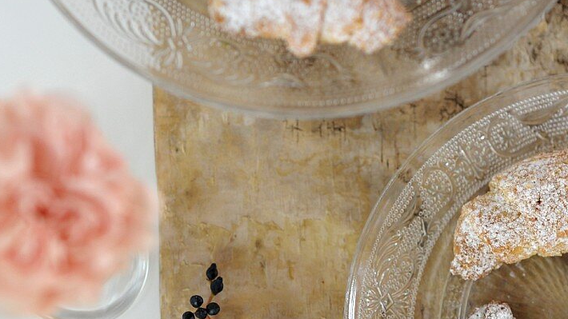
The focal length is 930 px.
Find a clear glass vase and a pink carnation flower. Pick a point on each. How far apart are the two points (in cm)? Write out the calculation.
Clear glass vase: pixel (109, 298), depth: about 44.3 cm
Pink carnation flower: pixel (40, 207), depth: about 29.1 cm
Offset across the image: about 3.5 cm
Depth offset = 44.3 - 29.1 = 15.2 cm
Straight-line distance = sqrt(offset across the image^2 + depth offset^2) = sqrt(3.5^2 + 15.2^2) = 15.6 cm
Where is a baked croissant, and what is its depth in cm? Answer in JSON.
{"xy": [547, 209], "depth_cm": 38.9}
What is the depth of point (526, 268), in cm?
42.1
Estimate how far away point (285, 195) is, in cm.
42.7
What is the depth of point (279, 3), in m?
0.349
